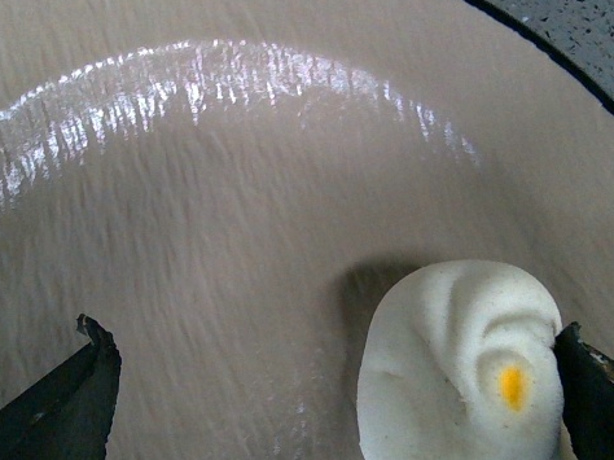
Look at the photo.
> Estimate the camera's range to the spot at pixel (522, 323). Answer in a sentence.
The depth of the spot at pixel (522, 323) is 9.7 cm.
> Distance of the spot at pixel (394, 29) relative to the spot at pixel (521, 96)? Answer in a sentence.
The vector from the spot at pixel (521, 96) to the spot at pixel (394, 29) has a length of 3.8 cm.
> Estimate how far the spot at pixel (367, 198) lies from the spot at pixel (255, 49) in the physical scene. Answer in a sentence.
In the real scene, the spot at pixel (255, 49) and the spot at pixel (367, 198) are separated by 5.1 cm, point to point.
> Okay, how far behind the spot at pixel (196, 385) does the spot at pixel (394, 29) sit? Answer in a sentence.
The additional distance from the camera to the spot at pixel (394, 29), beyond the spot at pixel (196, 385), is 2.5 cm.
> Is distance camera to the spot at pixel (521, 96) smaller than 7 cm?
No.
